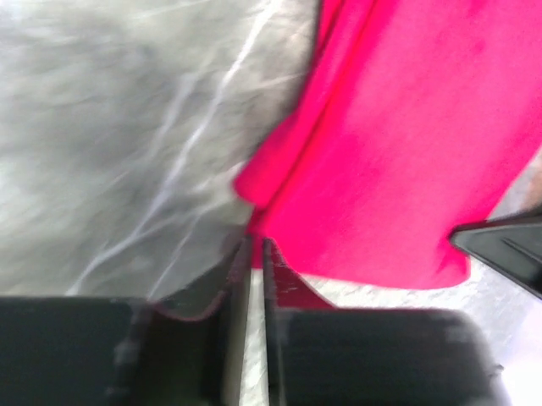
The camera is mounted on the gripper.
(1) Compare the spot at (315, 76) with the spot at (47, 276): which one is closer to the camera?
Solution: spot at (47, 276)
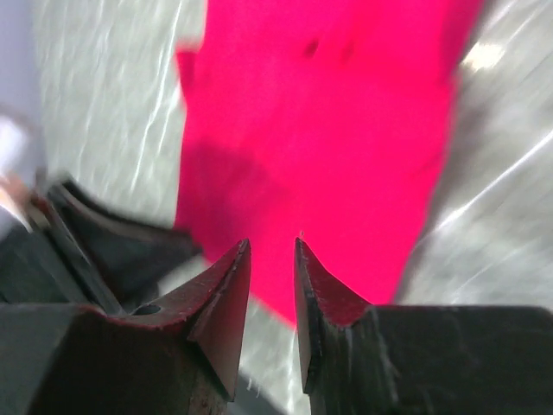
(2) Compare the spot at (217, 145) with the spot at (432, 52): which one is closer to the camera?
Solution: spot at (432, 52)
